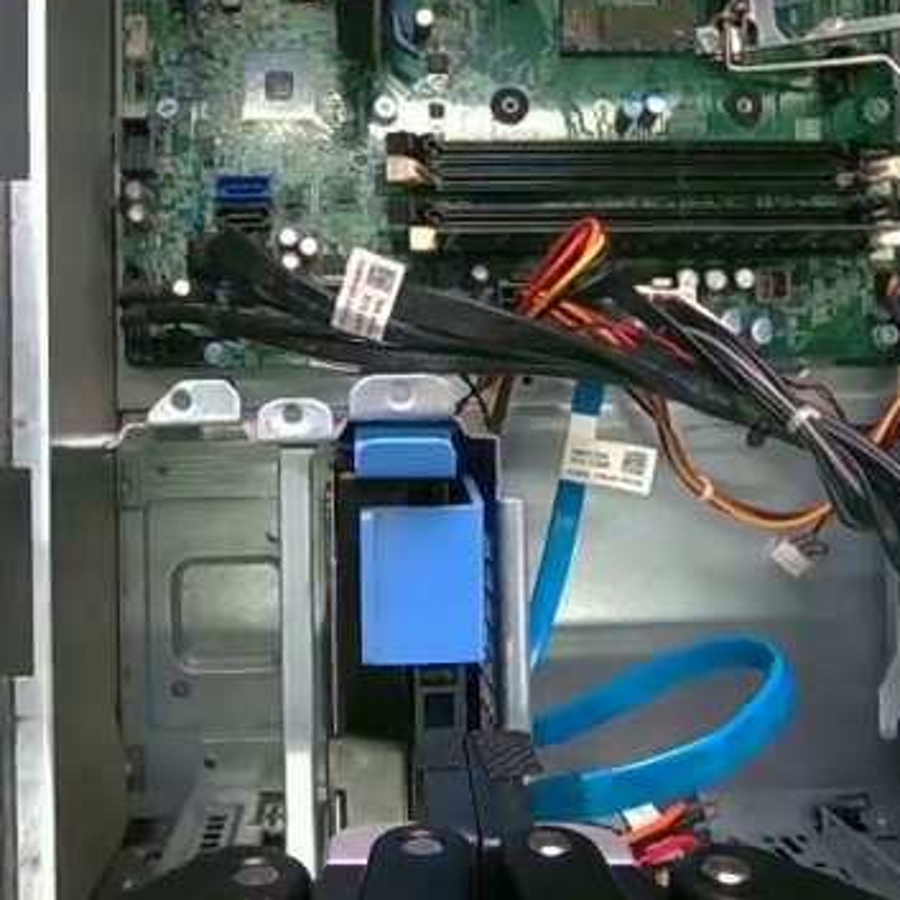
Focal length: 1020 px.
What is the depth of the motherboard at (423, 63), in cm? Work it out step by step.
Physical size ≈ 24.1 cm
Edge pixels: (121, 63), (891, 63)
Size in the image = 891 − 121 = 770 px
Depth = focal length × physical size / size in the image = 1020 × 24.1 / 770 = 31.9 cm
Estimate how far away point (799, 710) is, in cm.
33.0
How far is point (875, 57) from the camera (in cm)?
30.4
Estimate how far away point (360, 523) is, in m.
0.169
